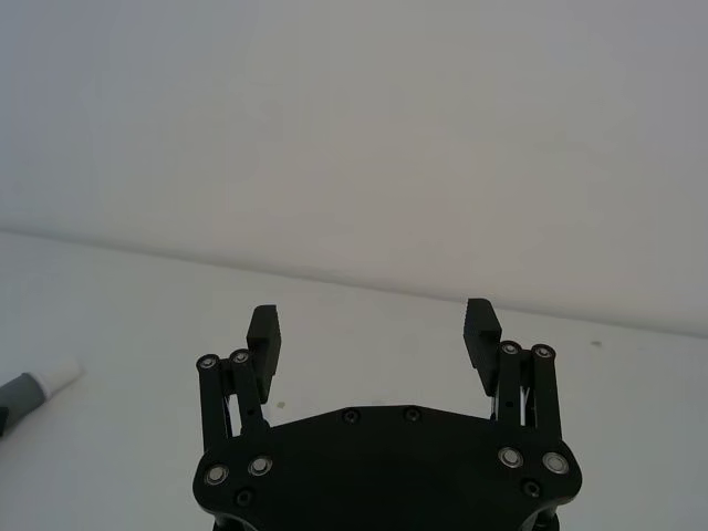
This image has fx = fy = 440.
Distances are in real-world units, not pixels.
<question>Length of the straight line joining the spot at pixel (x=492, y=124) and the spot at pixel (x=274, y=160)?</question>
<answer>Approx. 21.0 centimetres.</answer>
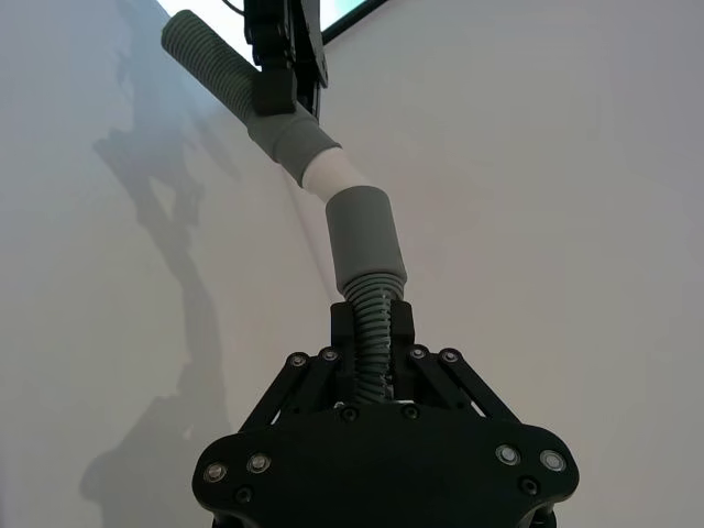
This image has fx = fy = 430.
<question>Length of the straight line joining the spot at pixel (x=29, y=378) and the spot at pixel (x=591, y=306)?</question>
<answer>Approx. 54.1 centimetres.</answer>
